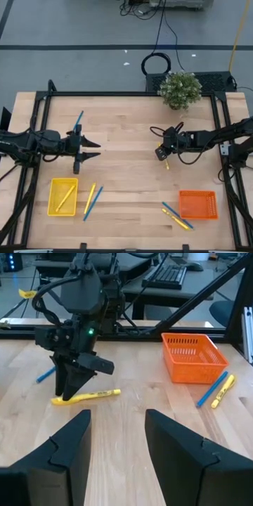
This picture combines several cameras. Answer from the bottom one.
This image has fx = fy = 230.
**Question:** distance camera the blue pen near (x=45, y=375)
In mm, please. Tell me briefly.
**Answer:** The estimated depth of the blue pen near (x=45, y=375) from the camera is 510 mm.

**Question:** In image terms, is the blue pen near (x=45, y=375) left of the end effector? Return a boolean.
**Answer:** True

